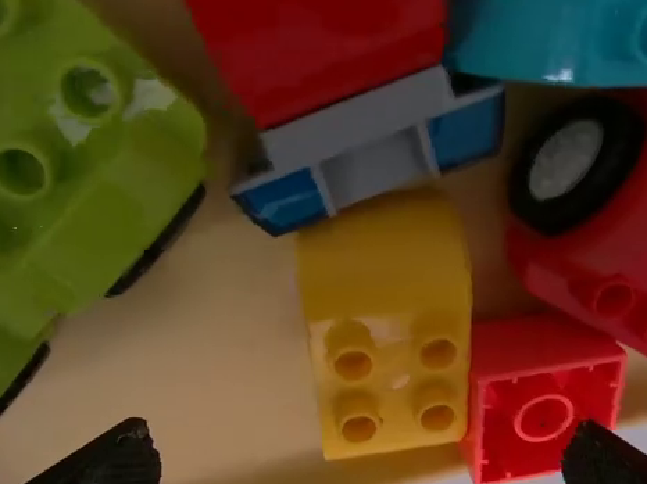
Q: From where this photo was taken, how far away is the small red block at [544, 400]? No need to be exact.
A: roughly 11 centimetres
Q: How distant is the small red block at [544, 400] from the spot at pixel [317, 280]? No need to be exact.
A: roughly 6 centimetres
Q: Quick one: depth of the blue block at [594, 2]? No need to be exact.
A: roughly 7 centimetres
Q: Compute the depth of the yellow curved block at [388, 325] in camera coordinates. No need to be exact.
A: roughly 10 centimetres
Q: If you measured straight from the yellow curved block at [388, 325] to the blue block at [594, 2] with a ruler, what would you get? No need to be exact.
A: roughly 6 centimetres
